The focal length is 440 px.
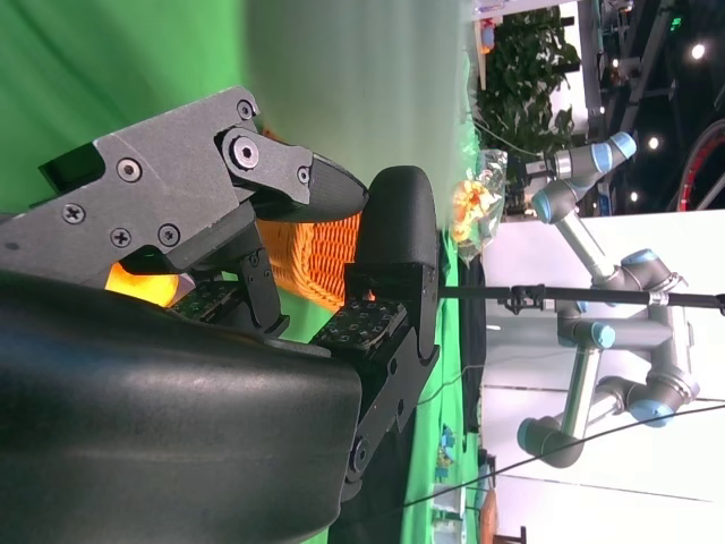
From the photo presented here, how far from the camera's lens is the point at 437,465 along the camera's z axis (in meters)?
0.856

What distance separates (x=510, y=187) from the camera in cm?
121.6

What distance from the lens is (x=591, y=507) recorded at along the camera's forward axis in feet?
5.361

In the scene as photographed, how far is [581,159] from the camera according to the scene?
1.103 metres

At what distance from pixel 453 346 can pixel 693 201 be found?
4.327 metres

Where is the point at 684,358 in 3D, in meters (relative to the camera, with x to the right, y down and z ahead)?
(1.041, 0.290, 1.433)

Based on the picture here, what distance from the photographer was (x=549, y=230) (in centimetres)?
181.7

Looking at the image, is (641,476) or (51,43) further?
(641,476)

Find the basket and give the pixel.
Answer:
(307,255)

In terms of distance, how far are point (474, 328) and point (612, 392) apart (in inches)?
25.21

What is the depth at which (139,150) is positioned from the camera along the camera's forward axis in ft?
0.294

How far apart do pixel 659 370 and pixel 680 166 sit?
394.7cm

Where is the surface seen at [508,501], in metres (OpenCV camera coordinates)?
(0.550, 0.908, 1.718)

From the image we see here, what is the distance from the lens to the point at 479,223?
1041 mm

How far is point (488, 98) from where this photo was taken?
416.9cm

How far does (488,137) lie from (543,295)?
11.882ft

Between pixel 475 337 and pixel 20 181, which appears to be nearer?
pixel 20 181

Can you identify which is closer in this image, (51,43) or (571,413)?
(51,43)
